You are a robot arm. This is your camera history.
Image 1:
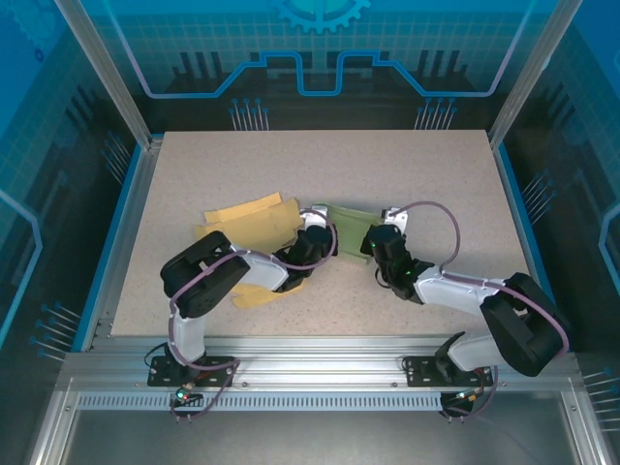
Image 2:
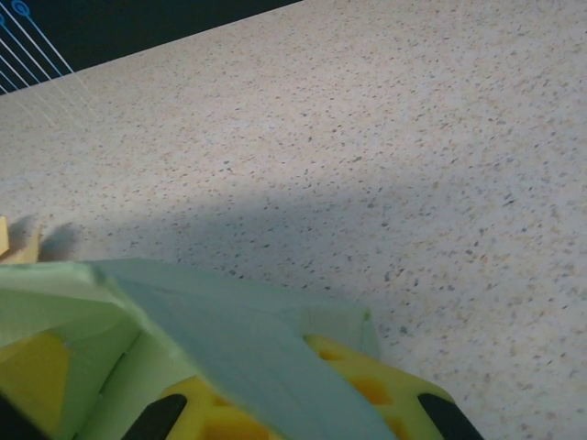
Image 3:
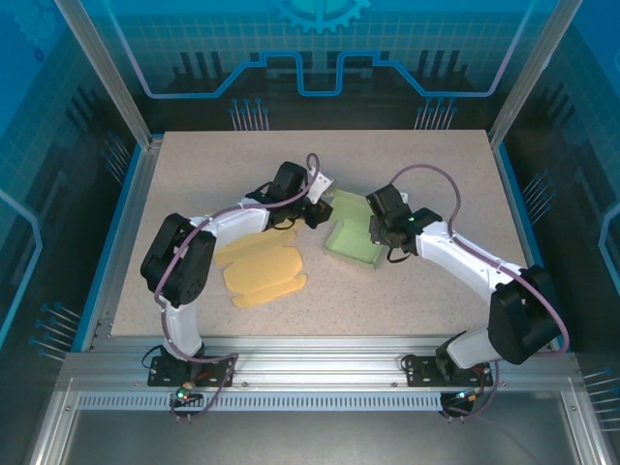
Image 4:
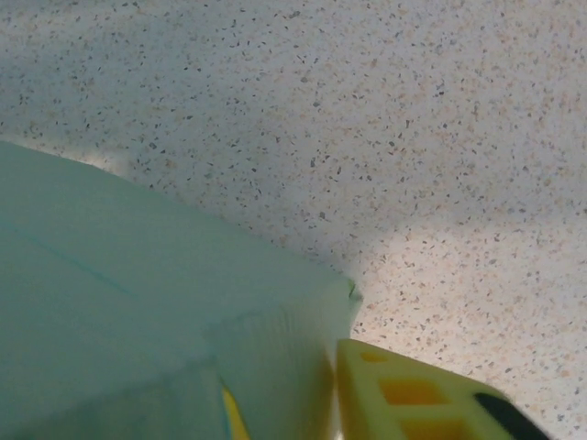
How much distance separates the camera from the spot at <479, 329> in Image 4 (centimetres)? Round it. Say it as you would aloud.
twenty centimetres
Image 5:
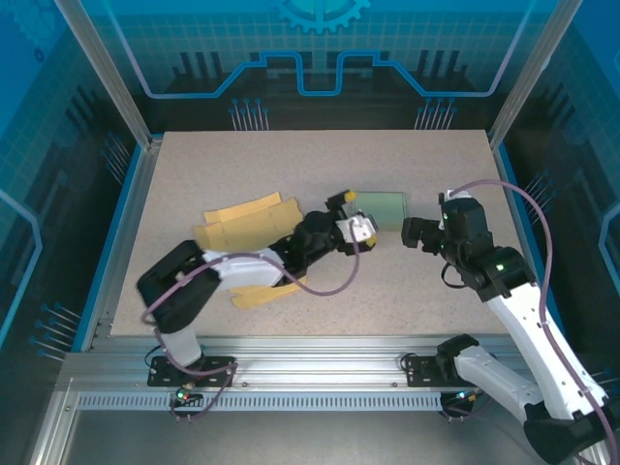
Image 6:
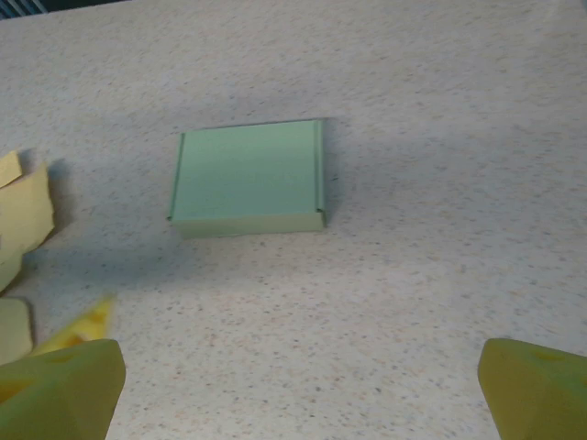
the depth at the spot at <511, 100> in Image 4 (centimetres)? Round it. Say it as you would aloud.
twenty-one centimetres
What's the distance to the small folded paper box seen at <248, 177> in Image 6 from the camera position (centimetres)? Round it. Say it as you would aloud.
thirty-five centimetres
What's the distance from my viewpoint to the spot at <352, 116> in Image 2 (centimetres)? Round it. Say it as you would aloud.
twenty-nine centimetres
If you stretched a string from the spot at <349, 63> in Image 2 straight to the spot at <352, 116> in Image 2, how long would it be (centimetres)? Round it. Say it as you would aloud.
eight centimetres
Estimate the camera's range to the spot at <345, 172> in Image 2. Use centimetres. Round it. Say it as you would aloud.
twenty-six centimetres
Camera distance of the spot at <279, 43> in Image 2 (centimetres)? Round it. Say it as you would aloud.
thirty-nine centimetres
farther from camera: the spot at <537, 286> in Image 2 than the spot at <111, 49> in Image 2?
no
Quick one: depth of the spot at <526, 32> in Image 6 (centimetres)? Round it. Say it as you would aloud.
forty-two centimetres
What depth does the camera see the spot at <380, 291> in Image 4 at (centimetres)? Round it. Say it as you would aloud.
twenty centimetres
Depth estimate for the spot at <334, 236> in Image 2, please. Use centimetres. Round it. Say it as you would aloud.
twenty-three centimetres
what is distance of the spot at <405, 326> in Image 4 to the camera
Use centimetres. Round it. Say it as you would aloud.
twenty centimetres
